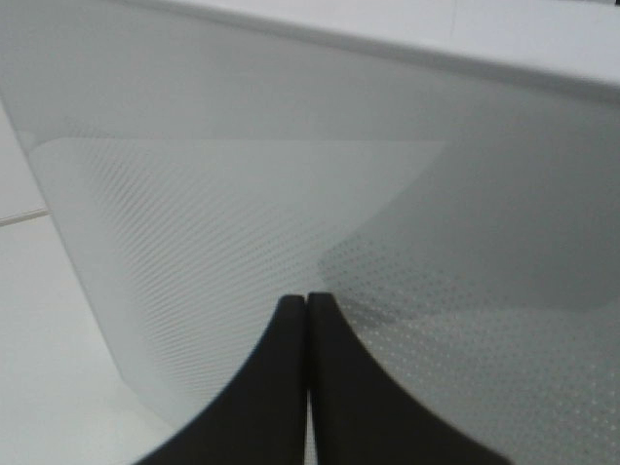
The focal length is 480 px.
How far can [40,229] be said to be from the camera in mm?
478

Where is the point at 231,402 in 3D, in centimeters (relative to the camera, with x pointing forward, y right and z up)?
(7.6, -1.2, -2.6)

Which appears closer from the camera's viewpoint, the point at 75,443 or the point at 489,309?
the point at 489,309

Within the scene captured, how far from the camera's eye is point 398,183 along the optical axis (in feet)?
0.330

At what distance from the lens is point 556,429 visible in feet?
0.368

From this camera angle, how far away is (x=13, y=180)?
1.811ft

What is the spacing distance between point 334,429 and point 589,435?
7.2 centimetres

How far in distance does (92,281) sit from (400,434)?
21.2 centimetres

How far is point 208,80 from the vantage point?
0.385 feet

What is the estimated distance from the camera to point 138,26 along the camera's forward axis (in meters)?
0.121

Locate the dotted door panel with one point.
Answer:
(291, 214)

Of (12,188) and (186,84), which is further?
(12,188)

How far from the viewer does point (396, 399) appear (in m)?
0.075

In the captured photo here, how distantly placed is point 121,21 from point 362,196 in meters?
0.079

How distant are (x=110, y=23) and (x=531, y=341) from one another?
12.9cm

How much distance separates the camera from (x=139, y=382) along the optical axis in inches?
11.33

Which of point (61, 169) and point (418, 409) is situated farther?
point (61, 169)

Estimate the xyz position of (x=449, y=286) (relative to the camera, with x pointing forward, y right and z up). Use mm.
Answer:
(107, 31, -12)
